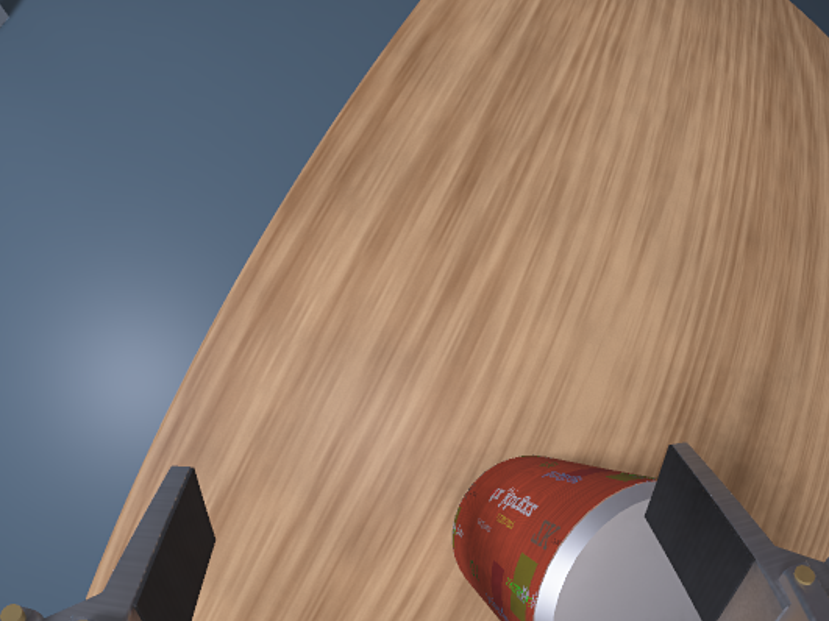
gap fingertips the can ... 0.05 metres
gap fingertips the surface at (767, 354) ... 0.28 metres
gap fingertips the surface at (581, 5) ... 0.34 metres
